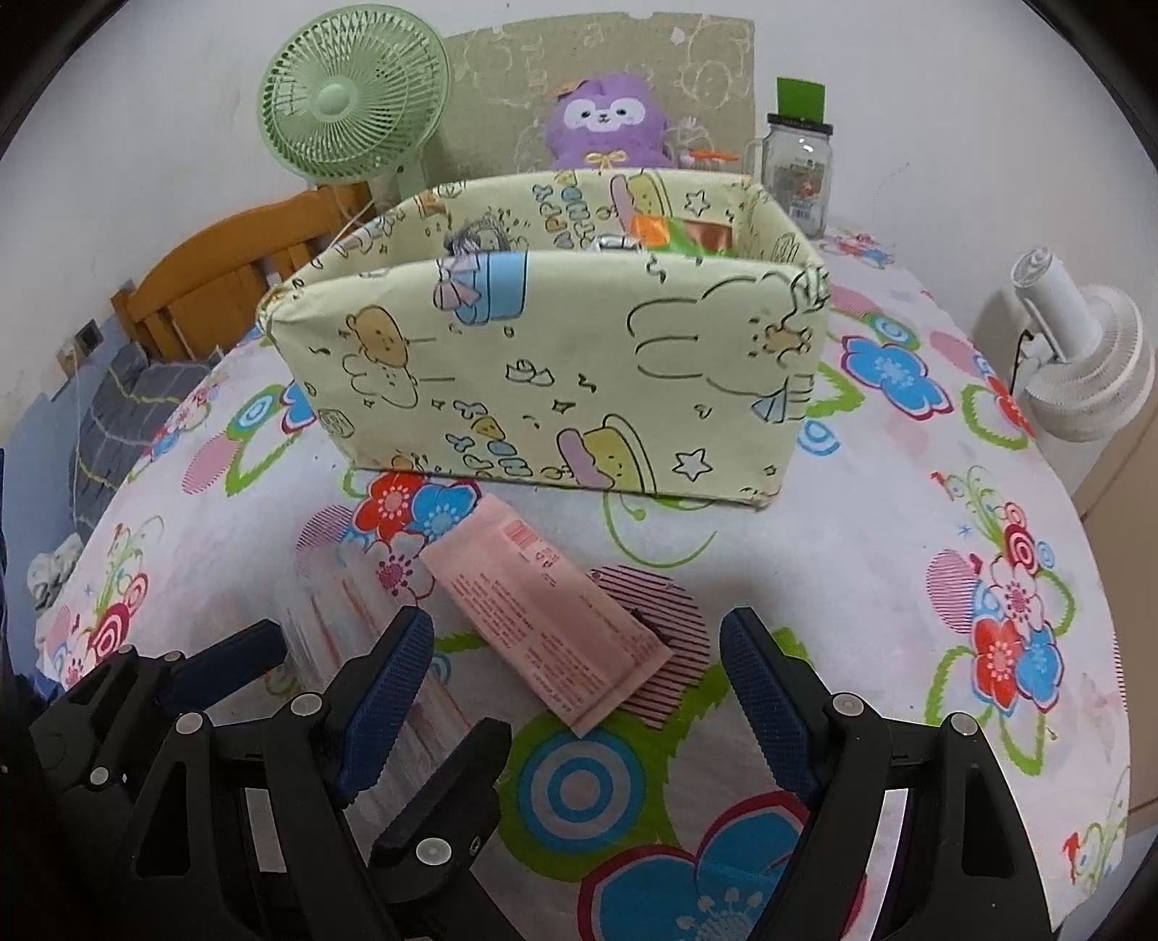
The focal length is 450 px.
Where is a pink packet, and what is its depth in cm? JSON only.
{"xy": [580, 651], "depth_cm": 13.1}
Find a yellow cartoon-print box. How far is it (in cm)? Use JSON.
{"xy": [460, 338], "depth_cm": 12.4}
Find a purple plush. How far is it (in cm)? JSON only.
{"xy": [609, 125], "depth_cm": 35.5}
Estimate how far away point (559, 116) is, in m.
0.37
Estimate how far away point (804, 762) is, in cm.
6.2
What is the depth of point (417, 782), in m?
0.11
